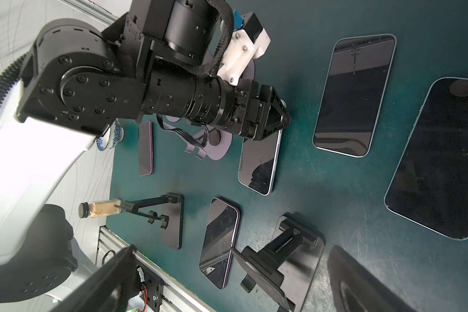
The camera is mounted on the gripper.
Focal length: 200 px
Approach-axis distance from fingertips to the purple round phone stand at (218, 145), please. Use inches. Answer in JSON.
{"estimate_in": 12}
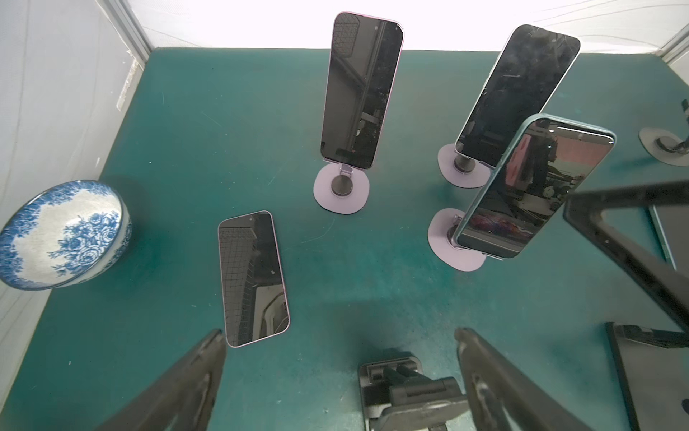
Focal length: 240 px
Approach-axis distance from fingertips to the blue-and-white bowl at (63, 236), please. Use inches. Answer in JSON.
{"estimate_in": 7}
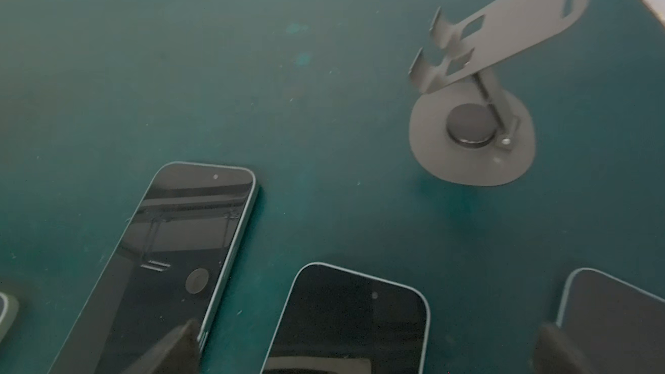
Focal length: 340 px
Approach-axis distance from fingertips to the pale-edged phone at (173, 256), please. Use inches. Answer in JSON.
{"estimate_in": 4}
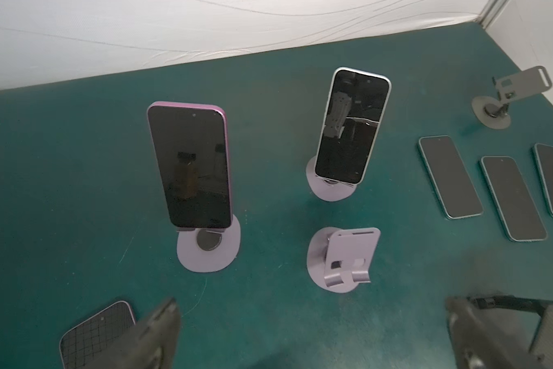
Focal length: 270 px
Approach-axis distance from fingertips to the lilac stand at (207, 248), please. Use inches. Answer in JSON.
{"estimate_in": 8}
